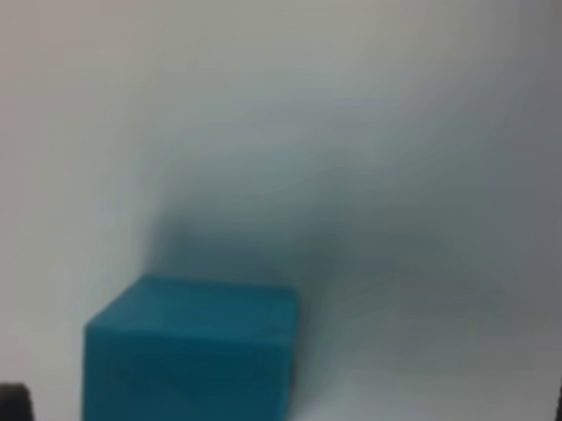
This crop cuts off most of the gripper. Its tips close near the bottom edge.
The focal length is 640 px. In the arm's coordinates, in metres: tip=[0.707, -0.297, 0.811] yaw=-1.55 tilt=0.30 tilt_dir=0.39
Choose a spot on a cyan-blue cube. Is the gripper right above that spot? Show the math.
Cyan-blue cube: at (187, 388)
Going straight down, the gripper lands at: (281, 410)
Gap right in the picture ≈ -0.018 m
Gap up in the picture ≈ 0.004 m
Picture right, in the arm's axes = (cos(yaw), sin(yaw)) = (cos(-1.55), sin(-1.55)) = (0.021, -1.000)
Picture up, in the arm's axes = (-sin(yaw), cos(yaw)) = (1.000, 0.021)
Move = gap right × picture right + gap up × picture up = -0.018 × (0.021, -1.000) + 0.004 × (1.000, 0.021) = (0.004, 0.018) m
New position = tip + move = (0.707, -0.297) + (0.004, 0.018) = (0.711, -0.279) m
Length of the move = √(0.004² + 0.018²) = 0.018 m
Lined up (within 0.02 m)? 0.018 < 0.02, so yes
